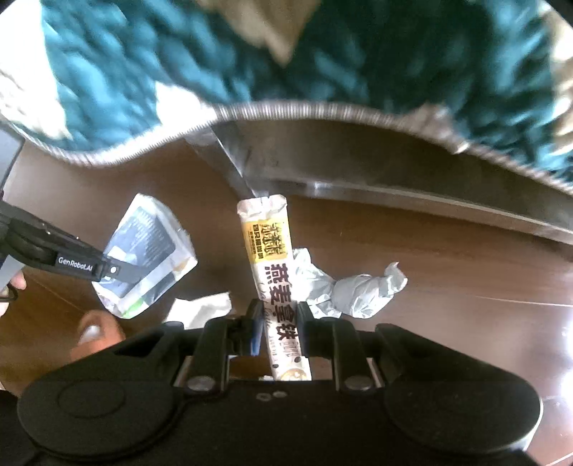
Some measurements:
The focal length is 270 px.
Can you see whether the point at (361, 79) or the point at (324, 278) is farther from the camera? point at (324, 278)
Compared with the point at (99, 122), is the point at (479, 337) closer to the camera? no
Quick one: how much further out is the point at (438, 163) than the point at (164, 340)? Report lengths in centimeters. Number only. 12.2
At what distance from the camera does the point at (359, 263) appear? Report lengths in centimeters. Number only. 30.0
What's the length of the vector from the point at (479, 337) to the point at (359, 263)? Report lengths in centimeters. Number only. 18.6
